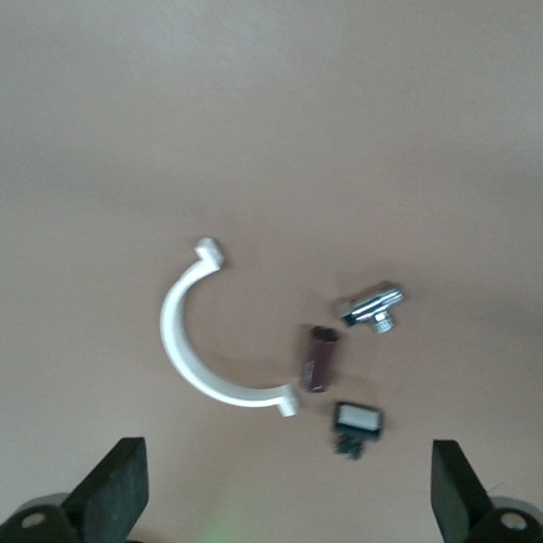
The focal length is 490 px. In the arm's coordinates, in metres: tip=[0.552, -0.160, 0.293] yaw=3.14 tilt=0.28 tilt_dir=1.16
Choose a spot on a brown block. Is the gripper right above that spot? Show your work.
Brown block: at (318, 357)
Where the gripper would land: (344, 238)
Error right in the picture ≈ -0.026 m
Error up in the picture ≈ -0.116 m
Picture right, in the arm's axes = (cos(yaw), sin(yaw)) = (cos(3.14), sin(3.14)) = (-1.000, 0.002)
Picture up, in the arm's axes = (-sin(yaw), cos(yaw)) = (-0.002, -1.000)
Move = error right × picture right + error up × picture up = -0.026 × (-1.000, 0.002) + (-0.116) × (-0.002, -1.000) = (0.026, 0.116) m
Goal = tip + move = (0.552, -0.160) + (0.026, 0.116) = (0.578, -0.044) m
Distance to move = √(0.026² + 0.116²) = 0.119 m
Lined up (within 0.02 m)? 0.119 ≥ 0.02, so no
